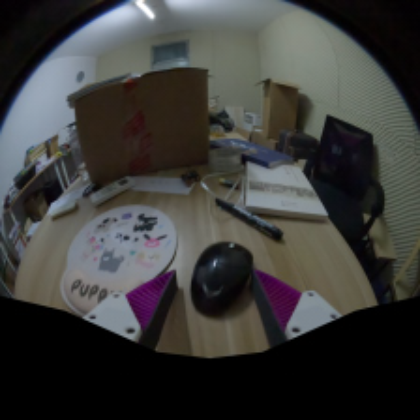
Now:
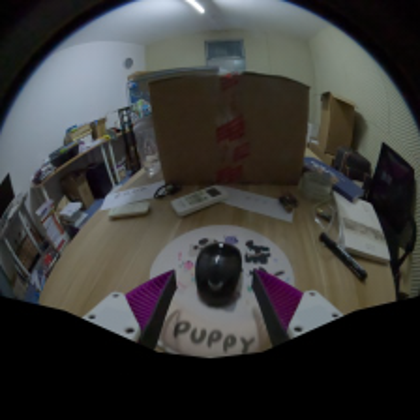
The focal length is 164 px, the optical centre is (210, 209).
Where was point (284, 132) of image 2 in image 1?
[182, 116]
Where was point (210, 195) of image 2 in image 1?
[119, 185]
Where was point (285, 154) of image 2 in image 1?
[188, 136]
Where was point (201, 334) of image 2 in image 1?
[86, 288]
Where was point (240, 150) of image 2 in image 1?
[144, 141]
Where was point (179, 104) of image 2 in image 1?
[93, 113]
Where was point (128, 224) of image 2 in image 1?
[62, 220]
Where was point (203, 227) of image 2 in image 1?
[109, 211]
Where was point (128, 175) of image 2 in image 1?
hidden
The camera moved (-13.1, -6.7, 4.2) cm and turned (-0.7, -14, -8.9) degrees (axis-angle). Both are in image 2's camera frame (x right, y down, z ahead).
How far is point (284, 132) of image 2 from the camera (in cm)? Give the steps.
Same point in image 1: (182, 116)
Lens distortion: too large to triangulate
Depth by eye ≈ 36.4 cm
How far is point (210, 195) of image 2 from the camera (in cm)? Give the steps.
Same point in image 1: (119, 185)
Lens distortion: too large to triangulate
Depth by eye ≈ 39.9 cm
